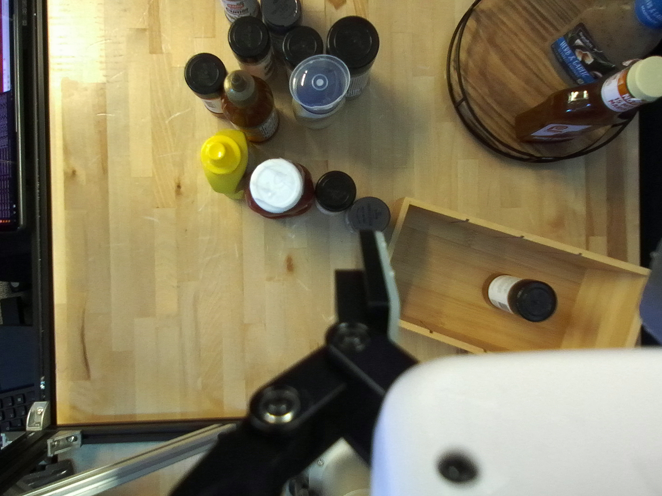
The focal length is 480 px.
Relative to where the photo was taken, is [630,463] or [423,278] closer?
[630,463]

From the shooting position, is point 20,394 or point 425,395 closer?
point 425,395

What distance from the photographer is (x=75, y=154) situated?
61.1 cm

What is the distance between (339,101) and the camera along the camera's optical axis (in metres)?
0.490

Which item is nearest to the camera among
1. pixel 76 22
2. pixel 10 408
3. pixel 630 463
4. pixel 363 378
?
pixel 630 463

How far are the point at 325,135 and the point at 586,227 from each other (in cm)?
36.2

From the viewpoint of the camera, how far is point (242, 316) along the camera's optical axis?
0.625 m

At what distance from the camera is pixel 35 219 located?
0.609 metres

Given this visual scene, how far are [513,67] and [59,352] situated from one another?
682 mm

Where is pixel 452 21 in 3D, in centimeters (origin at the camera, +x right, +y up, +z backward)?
(15.7, 29.5, -62.5)

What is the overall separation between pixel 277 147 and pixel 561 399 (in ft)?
1.876

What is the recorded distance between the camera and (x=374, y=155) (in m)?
0.626

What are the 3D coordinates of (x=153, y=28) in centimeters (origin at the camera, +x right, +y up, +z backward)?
(-22.7, 28.2, -61.0)

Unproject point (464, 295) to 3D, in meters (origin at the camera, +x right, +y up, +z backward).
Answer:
(0.172, -0.062, -0.628)

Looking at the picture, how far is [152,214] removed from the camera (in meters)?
0.617

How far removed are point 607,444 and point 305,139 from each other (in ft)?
1.905

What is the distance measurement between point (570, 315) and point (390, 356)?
1.991ft

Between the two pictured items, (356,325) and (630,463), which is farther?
(356,325)

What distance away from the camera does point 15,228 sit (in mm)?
597

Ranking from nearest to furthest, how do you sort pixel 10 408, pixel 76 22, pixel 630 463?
1. pixel 630 463
2. pixel 76 22
3. pixel 10 408

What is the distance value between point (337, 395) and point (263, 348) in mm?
534

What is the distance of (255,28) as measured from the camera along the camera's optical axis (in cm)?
50.8

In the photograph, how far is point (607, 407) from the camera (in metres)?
0.079
